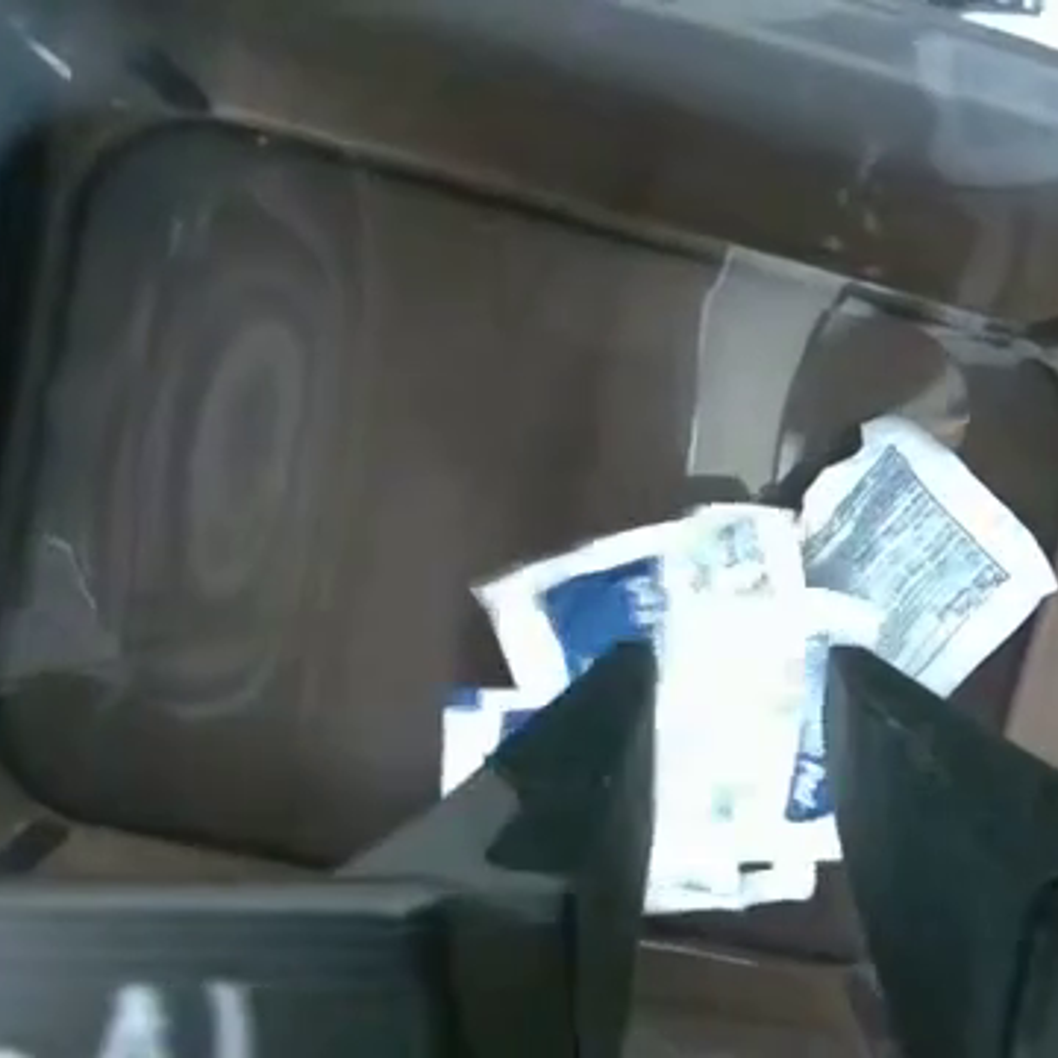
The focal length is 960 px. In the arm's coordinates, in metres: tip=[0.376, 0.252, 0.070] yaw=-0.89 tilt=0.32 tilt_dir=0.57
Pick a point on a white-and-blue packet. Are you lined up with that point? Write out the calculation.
White-and-blue packet: pixel (724, 794)
Where the gripper would land: (727, 652)
Gap right in the image ≈ 0.000 m
Gap up in the image ≈ -0.024 m
Image right, in the arm's axes = (cos(yaw), sin(yaw)) = (cos(-0.89), sin(-0.89)) = (0.629, -0.777)
Image up, in the arm's axes = (-sin(yaw), cos(yaw)) = (0.777, 0.629)
Move = gap right * image right + gap up * image up = 0.000 * (0.629, -0.777) + (-0.024) * (0.777, 0.629) = (-0.019, -0.015) m
New position = tip + move = (0.376, 0.252) + (-0.019, -0.015) = (0.357, 0.237) m
Length of the move = sqrt((-0.019)^2 + (-0.015)^2) = 0.024 m
Lined up (within 0.02 m)? 0.024 >= 0.02, so no
